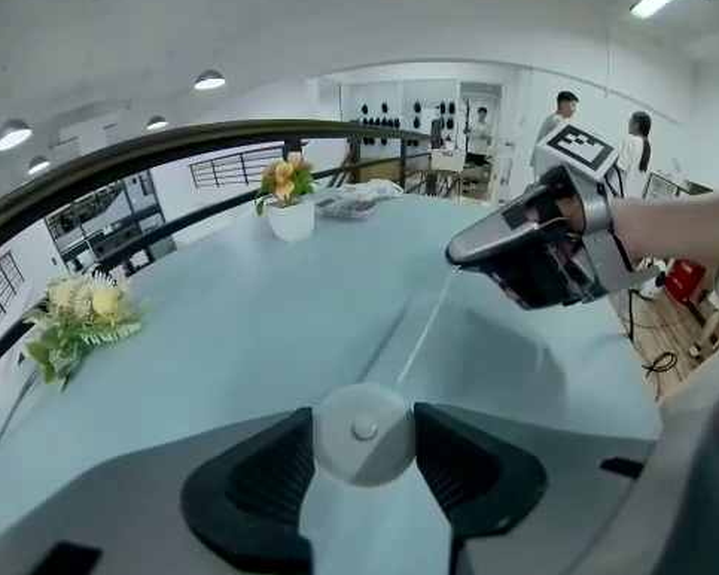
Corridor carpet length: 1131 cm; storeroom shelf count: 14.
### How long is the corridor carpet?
1131 cm

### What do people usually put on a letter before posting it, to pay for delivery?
A postage stamp

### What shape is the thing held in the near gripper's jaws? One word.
Round

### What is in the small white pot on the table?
It is a plant with orange flowers and green leaves.

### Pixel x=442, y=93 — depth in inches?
Roughly 136 in.

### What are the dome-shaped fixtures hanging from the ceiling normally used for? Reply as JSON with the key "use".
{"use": "lighting the room"}

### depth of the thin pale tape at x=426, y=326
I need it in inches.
It's roughly 9 in from the lens.

